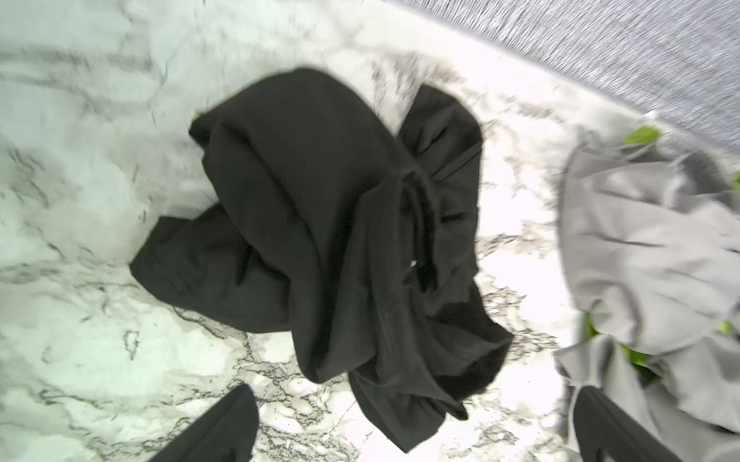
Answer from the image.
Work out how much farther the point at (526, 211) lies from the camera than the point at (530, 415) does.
approximately 53 mm
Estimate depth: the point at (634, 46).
approximately 390 mm
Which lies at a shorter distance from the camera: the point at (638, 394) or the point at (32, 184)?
the point at (32, 184)
